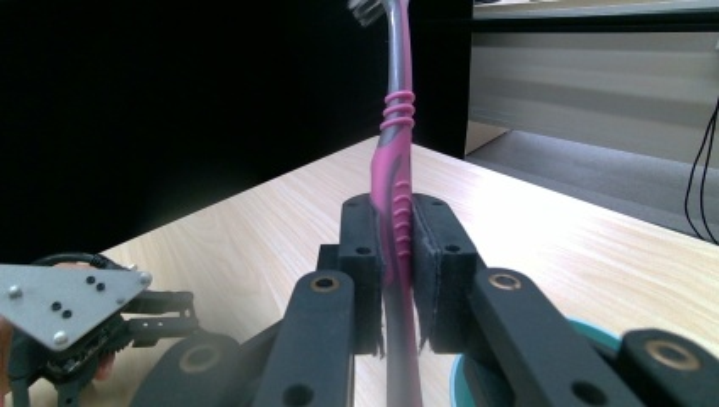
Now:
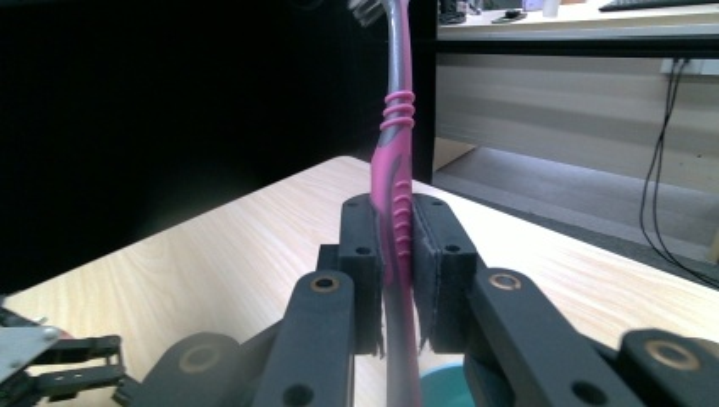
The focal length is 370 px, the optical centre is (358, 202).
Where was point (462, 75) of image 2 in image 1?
[497, 56]
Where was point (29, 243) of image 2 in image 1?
[89, 215]
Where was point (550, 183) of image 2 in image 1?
[586, 169]
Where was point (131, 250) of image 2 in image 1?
[184, 221]
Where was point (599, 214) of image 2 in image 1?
[638, 200]
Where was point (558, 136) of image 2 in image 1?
[597, 119]
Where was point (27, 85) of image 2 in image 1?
[88, 67]
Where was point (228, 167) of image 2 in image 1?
[266, 146]
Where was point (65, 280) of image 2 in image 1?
[127, 248]
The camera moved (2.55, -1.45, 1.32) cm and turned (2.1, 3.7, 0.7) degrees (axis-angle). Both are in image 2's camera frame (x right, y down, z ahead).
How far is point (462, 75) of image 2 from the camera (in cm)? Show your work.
Match in image 1: (497, 56)
Lens distortion: small
Without the rotation = (497, 56) rotated by (-2.1, -3.7, -0.7) degrees = (467, 73)
Parallax in x = 467 − 462 = 5 px, too small to triangulate
Depth by eye ≈ 169.7 cm
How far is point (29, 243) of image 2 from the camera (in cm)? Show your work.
Match in image 1: (89, 215)
Lens distortion: small
Without the rotation = (89, 215) rotated by (-2.1, -3.7, -0.7) degrees = (50, 233)
Parallax in x = 50 − 29 = 21 px
Pixels from centre = 50 − 358 = -308 px
Depth = (focal length × move right − pixels from centre × move ahead) / parallax = (370 × 2.55 − (-308) × 1.32) / 21 = (943.5 − (-406.56)) / 21 = 1350.06 / 21 = 64.3 cm
